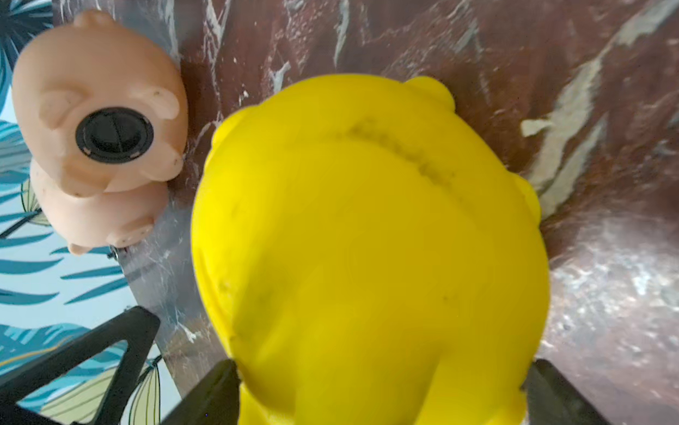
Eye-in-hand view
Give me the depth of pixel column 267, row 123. 10 centimetres
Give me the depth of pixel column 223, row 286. 10 centimetres
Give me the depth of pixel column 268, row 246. 9 centimetres
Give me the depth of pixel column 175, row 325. 59 centimetres
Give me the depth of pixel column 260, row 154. 10 centimetres
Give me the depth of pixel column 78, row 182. 27 centimetres
